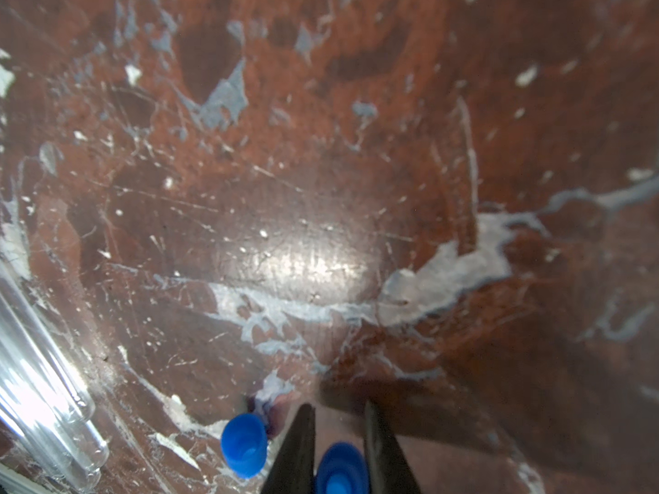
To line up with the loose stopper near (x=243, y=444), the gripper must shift left.
